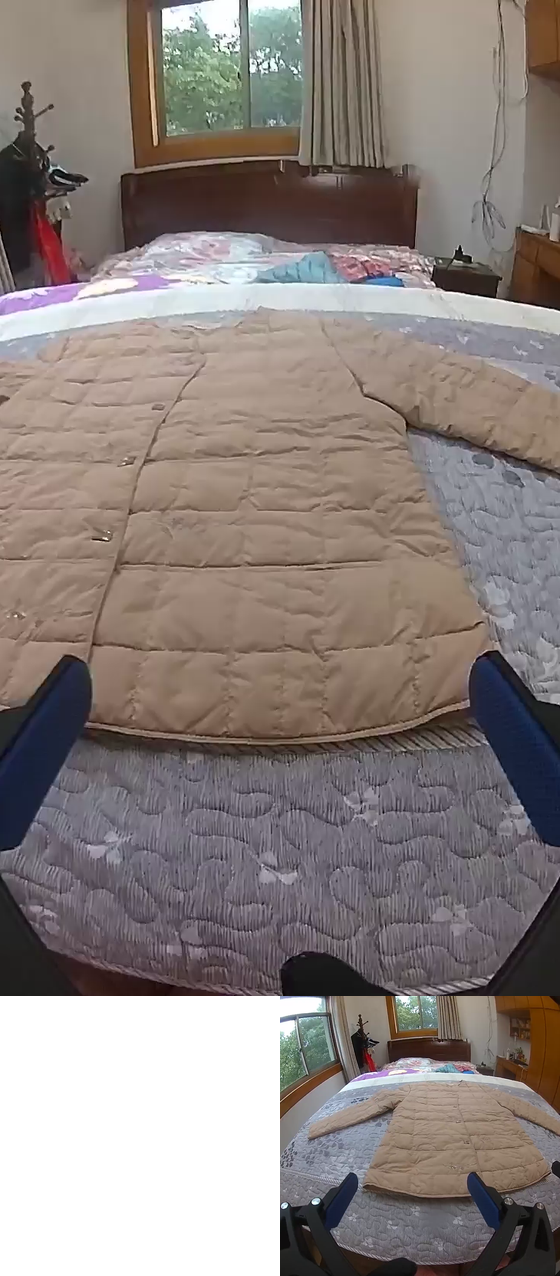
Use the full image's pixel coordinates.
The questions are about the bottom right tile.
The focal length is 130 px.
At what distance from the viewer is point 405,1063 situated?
2233 mm

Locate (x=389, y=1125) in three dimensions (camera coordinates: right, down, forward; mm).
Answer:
(-99, -34, 420)

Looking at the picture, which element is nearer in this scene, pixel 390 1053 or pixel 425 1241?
pixel 425 1241

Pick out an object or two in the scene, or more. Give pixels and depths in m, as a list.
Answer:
- headboard (429, 1051): 2.425 m
- bed (373, 1224): 0.205 m
- long beige quilted coat (444, 1142): 0.338 m

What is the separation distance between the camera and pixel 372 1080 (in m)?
0.867

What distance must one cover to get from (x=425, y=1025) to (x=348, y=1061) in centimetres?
184.0

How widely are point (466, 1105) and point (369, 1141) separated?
0.384 metres

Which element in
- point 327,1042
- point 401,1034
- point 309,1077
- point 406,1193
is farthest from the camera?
point 401,1034

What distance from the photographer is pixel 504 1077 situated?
2226mm

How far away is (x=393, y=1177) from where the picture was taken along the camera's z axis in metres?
0.269

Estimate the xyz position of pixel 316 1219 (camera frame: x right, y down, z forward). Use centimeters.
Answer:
(-5.6, 4.5, 4.4)

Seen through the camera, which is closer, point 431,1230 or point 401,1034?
point 431,1230

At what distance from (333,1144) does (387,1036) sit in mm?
2927

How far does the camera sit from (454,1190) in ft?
0.778

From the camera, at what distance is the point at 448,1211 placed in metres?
0.225

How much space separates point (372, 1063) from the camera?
6.856ft

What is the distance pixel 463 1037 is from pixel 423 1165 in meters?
3.099

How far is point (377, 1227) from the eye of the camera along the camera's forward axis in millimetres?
201
